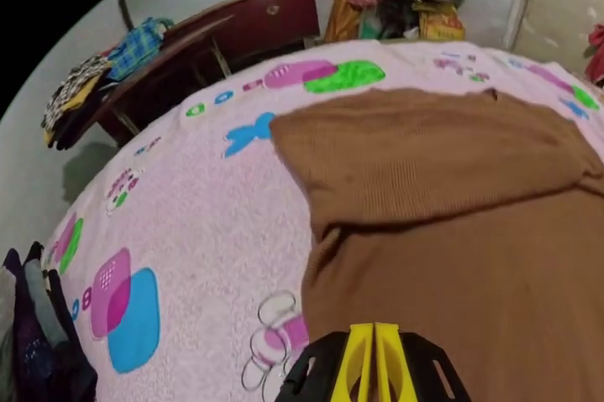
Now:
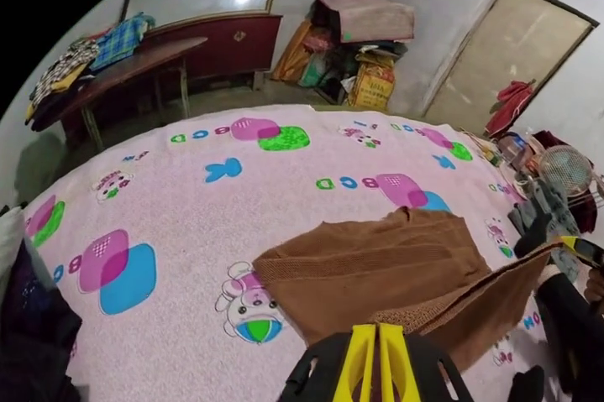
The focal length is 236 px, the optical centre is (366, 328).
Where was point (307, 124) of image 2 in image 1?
[377, 57]
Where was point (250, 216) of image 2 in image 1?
[295, 200]
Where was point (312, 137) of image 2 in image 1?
[387, 69]
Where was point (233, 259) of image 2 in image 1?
[266, 289]
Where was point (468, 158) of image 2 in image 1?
[594, 106]
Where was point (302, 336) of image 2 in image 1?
out of view
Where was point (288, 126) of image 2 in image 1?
[348, 62]
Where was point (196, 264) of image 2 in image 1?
[208, 301]
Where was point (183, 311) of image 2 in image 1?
[197, 385]
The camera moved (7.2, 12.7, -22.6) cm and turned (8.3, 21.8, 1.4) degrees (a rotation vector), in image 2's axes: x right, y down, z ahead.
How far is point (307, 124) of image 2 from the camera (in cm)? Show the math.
Same point in image 1: (377, 57)
Lens distortion: too large to triangulate
Estimated depth ~ 59.9 cm
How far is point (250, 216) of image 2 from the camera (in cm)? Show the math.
Same point in image 1: (295, 200)
Lens distortion: too large to triangulate
Estimated depth ~ 44.7 cm
